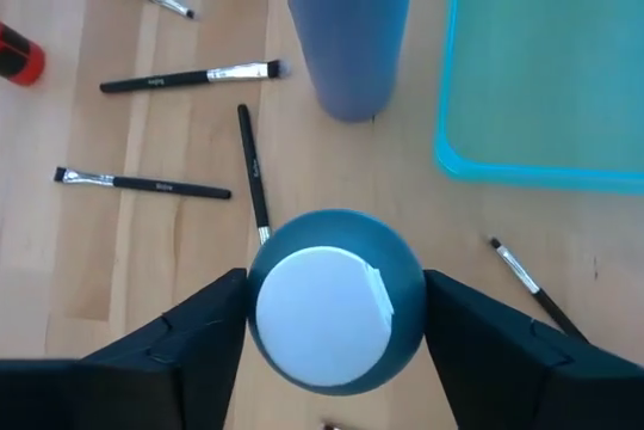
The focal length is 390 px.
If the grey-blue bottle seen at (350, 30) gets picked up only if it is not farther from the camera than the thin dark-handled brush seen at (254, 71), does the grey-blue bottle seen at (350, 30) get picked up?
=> Yes
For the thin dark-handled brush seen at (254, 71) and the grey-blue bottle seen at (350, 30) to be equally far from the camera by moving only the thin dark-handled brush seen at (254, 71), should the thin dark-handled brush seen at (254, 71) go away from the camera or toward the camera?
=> Toward the camera
